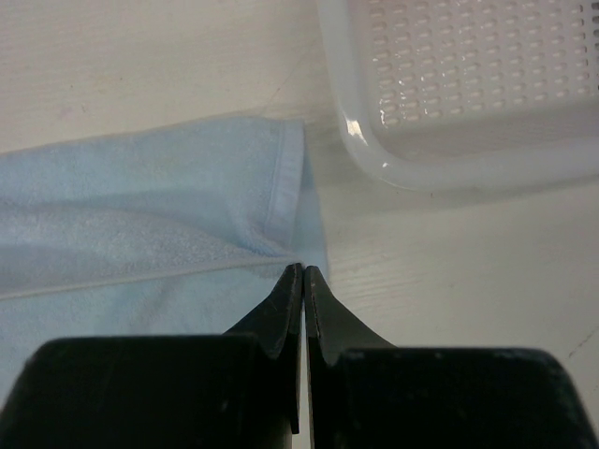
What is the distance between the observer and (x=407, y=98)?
0.264 metres

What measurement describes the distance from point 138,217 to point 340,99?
172 mm

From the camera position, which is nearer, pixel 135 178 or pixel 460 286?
pixel 135 178

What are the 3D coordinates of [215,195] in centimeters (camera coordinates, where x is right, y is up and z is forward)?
(-6.5, 2.5, 26.2)

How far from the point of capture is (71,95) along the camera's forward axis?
0.852ft

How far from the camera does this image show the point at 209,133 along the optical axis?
26.3cm

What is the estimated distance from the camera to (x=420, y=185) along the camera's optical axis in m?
0.168

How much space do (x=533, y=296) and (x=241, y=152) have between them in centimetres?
24.8

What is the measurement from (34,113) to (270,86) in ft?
0.559

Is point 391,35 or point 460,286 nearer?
point 391,35

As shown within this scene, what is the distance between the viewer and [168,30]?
10.14 inches

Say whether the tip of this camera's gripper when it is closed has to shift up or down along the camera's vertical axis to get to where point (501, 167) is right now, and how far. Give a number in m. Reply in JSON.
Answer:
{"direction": "up", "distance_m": 0.047}

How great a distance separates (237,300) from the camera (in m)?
0.270

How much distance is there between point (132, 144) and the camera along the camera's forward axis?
0.262m

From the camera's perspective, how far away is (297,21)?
0.259 m

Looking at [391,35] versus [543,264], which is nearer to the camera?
[391,35]

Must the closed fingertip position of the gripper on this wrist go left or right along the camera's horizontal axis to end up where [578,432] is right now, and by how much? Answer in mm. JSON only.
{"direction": "right", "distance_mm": 23}

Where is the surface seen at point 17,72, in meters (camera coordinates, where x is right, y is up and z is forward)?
(-0.205, 0.112, 0.257)

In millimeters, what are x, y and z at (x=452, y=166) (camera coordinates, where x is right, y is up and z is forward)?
(67, 30, 170)

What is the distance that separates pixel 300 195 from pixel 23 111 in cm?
20.7

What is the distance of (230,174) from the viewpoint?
26.1 cm

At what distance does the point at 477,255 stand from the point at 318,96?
168 mm

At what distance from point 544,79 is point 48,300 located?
0.398 m

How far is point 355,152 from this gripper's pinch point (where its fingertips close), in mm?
61

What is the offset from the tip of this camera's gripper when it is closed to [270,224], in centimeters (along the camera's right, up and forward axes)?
(-2.4, 2.2, 11.5)
